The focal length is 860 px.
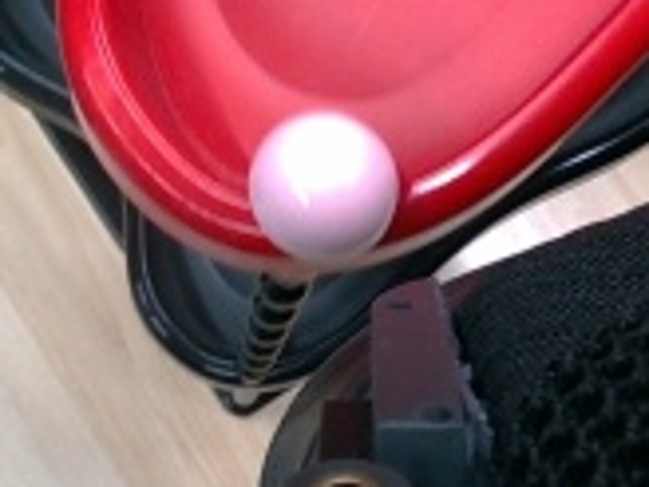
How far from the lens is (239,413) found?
1.628 ft

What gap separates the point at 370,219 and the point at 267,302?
9.3 centimetres

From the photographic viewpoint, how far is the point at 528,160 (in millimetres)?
197

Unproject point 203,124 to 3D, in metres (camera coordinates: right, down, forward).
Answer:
(-0.029, -0.028, 0.213)

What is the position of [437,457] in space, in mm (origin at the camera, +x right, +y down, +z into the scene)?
(11, 21, 82)

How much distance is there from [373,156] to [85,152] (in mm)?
366

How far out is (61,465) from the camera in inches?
18.80

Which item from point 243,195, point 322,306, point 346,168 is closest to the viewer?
point 346,168

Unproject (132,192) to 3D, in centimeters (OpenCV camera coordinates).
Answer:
(-4.5, -1.2, 21.0)

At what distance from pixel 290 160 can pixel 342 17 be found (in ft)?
0.166

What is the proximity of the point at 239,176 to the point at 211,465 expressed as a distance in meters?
0.315

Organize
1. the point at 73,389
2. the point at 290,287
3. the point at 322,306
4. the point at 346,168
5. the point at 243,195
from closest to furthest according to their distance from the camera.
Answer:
the point at 346,168, the point at 243,195, the point at 290,287, the point at 322,306, the point at 73,389

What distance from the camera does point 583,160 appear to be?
0.372 m

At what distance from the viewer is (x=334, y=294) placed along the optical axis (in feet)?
1.314

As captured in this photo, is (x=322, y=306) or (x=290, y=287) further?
(x=322, y=306)

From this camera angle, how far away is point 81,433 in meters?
0.483

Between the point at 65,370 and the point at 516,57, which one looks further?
the point at 65,370

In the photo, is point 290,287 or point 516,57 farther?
point 290,287

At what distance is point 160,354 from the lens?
19.79 inches

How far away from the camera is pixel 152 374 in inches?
19.61

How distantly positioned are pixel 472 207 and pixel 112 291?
1.142ft

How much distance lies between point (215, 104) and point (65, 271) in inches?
12.74

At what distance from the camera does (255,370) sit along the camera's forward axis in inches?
14.64
